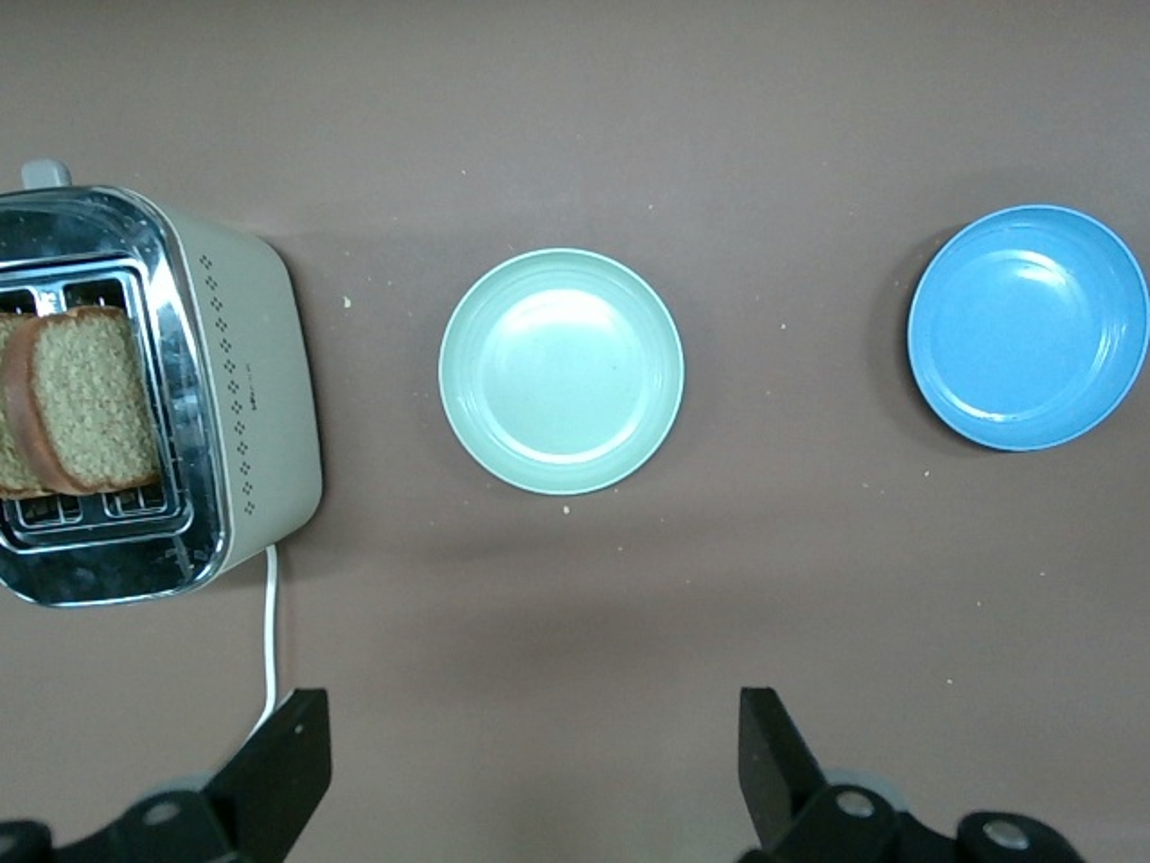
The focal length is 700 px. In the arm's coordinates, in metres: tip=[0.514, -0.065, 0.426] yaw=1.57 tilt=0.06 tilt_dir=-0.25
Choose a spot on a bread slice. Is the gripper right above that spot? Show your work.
Bread slice: pixel (78, 412)
Where the gripper would land: (576, 439)
Gap right in the picture ≈ -0.272 m
Gap up in the picture ≈ 0.050 m
Picture right, in the arm's axes = (cos(yaw), sin(yaw)) = (cos(1.57), sin(1.57)) = (0.001, 1.000)
Picture up, in the arm's axes = (-sin(yaw), cos(yaw)) = (-1.000, 0.001)
Move = gap right × picture right + gap up × picture up = -0.272 × (0.001, 1.000) + 0.050 × (-1.000, 0.001) = (-0.050, -0.272) m
New position = tip + move = (0.514, -0.065) + (-0.050, -0.272) = (0.464, -0.337) m
Length of the move = √((-0.050)² + (-0.272)²) = 0.277 m
Lined up (within 0.02 m)? 0.277 ≥ 0.02, so no
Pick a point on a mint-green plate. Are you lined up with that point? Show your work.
Mint-green plate: pixel (561, 358)
Where the gripper would land: (576, 439)
Gap right in the picture ≈ -0.011 m
Gap up in the picture ≈ 0.068 m
Picture right, in the arm's axes = (cos(yaw), sin(yaw)) = (cos(1.57), sin(1.57)) = (0.001, 1.000)
Picture up, in the arm's axes = (-sin(yaw), cos(yaw)) = (-1.000, 0.001)
Move = gap right × picture right + gap up × picture up = -0.011 × (0.001, 1.000) + 0.068 × (-1.000, 0.001) = (-0.068, -0.011) m
New position = tip + move = (0.514, -0.065) + (-0.068, -0.011) = (0.446, -0.076) m
Length of the move = √((-0.068)² + (-0.011)²) = 0.069 m
Lined up (within 0.02 m)? 0.069 ≥ 0.02, so no
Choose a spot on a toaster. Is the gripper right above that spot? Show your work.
Toaster: pixel (202, 288)
Where the gripper would land: (576, 439)
Gap right in the picture ≈ -0.225 m
Gap up in the picture ≈ 0.120 m
Picture right, in the arm's axes = (cos(yaw), sin(yaw)) = (cos(1.57), sin(1.57)) = (0.001, 1.000)
Picture up, in the arm's axes = (-sin(yaw), cos(yaw)) = (-1.000, 0.001)
Move = gap right × picture right + gap up × picture up = -0.225 × (0.001, 1.000) + 0.120 × (-1.000, 0.001) = (-0.120, -0.225) m
New position = tip + move = (0.514, -0.065) + (-0.120, -0.225) = (0.394, -0.290) m
Length of the move = √((-0.120)² + (-0.225)²) = 0.255 m
Lined up (within 0.02 m)? 0.255 ≥ 0.02, so no
